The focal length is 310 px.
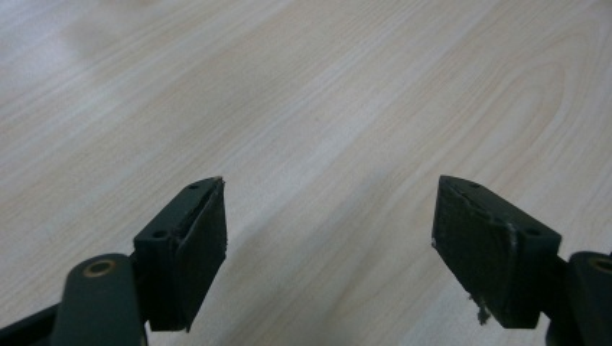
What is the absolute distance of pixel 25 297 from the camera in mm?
109

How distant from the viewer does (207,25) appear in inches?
6.52

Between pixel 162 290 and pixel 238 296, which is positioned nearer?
pixel 162 290

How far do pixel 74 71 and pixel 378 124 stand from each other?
0.486 ft

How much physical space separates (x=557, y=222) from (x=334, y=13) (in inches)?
5.90

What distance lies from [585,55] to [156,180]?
233mm

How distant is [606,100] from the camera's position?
162 mm

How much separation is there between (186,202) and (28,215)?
0.290 ft

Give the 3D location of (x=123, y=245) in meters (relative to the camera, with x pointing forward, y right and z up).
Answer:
(0.118, -0.069, -0.028)

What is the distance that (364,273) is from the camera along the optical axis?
0.391ft

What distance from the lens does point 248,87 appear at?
15.1 centimetres

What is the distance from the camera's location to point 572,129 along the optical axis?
6.01 inches

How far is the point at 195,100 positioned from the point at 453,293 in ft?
0.45

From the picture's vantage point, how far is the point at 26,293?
0.360 feet

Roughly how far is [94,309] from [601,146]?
0.21 m

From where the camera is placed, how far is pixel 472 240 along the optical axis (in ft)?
0.25

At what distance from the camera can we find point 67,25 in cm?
16.1

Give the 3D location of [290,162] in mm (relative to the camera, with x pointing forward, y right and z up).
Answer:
(136, -6, 4)

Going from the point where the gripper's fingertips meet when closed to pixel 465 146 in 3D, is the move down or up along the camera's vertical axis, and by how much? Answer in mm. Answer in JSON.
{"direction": "up", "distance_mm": 19}

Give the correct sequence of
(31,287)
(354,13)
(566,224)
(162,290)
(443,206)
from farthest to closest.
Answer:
(354,13) → (566,224) → (31,287) → (443,206) → (162,290)

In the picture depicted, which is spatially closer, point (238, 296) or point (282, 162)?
point (238, 296)

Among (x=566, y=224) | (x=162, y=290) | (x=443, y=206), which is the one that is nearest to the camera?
(x=162, y=290)

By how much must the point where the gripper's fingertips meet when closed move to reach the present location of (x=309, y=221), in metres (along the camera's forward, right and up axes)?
(0.014, -0.009, -0.013)

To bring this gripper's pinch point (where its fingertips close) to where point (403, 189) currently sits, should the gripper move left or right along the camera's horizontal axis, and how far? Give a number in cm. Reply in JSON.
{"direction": "right", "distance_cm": 3.2}

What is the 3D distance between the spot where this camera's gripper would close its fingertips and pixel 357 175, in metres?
0.03

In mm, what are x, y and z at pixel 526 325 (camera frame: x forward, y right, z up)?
(66, 47, -33)
